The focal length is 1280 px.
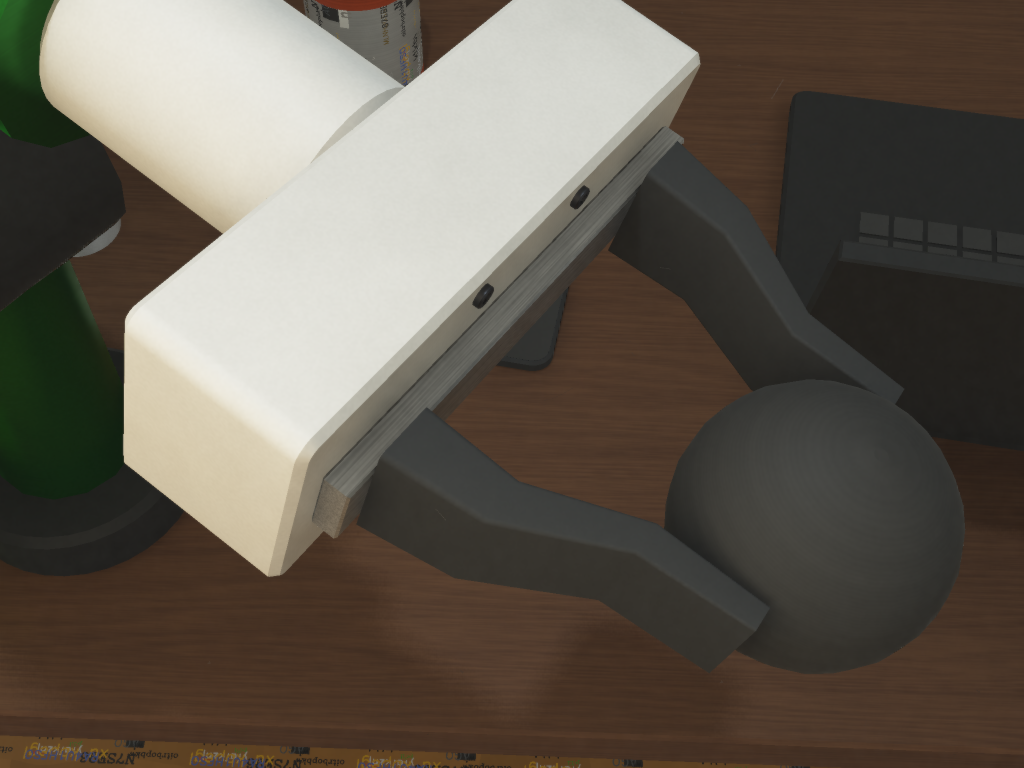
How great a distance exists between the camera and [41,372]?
0.53 m

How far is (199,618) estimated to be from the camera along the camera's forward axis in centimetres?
60.1

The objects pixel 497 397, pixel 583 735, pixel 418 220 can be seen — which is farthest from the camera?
pixel 497 397

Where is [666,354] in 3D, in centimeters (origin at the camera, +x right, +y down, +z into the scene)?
(8.3, -1.6, 69.1)

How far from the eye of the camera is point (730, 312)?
27.6 centimetres

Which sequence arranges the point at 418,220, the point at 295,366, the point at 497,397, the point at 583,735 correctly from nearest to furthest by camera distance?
the point at 295,366
the point at 418,220
the point at 583,735
the point at 497,397

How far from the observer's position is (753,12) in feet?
2.80

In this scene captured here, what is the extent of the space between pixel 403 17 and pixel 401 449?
57.4cm

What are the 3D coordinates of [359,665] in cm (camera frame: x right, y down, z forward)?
(-7.0, 12.9, 58.8)

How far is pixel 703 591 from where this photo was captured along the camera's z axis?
8.82 inches

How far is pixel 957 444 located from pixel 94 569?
0.43 metres

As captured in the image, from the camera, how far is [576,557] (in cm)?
22.8

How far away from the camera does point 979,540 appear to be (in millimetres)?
627

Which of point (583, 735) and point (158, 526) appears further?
point (158, 526)

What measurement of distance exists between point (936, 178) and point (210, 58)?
1.942 feet

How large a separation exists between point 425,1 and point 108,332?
1.060 ft

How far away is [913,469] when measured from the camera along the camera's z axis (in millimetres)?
229

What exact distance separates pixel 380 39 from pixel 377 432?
56.3cm

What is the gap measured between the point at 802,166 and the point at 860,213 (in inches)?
1.86

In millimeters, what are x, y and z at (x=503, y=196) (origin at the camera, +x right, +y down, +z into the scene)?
(-2, -35, 241)

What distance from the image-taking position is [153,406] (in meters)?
0.22

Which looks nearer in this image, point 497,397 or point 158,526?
point 158,526

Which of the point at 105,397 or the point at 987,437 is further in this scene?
the point at 987,437
